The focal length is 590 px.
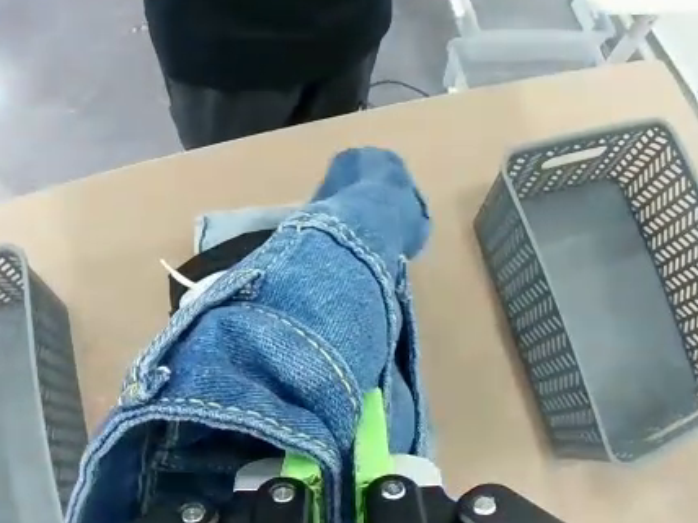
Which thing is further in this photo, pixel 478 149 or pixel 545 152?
pixel 478 149

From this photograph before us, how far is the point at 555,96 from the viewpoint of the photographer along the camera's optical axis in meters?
0.700

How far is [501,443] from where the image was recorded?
0.556 metres

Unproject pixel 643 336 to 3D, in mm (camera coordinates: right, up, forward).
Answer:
(331, -86, 603)

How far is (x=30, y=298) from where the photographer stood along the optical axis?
0.433 meters

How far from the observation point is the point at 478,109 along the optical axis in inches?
26.78

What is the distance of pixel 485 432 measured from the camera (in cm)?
55.8

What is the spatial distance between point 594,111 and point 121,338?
62.4 centimetres

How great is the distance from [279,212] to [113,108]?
4.326ft

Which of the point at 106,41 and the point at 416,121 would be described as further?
the point at 106,41

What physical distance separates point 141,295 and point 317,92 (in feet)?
1.393

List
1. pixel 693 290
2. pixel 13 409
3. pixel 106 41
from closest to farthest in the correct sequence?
1. pixel 13 409
2. pixel 693 290
3. pixel 106 41

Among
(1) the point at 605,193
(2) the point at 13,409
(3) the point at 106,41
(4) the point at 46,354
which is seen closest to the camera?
(4) the point at 46,354

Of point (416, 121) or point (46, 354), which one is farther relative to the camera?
point (416, 121)

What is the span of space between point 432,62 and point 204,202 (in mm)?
1380

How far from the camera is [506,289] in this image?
0.580 metres

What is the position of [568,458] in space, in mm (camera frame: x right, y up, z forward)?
(227, -204, 557)

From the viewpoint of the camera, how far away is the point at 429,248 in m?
0.615

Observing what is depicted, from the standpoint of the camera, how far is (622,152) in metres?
0.603

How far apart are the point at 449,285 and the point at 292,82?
0.352 metres

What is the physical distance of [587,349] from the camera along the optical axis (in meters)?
0.591

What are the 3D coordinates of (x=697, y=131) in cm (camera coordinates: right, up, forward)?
(49.0, 17.7, 71.3)

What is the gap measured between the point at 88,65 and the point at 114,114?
22.8 cm
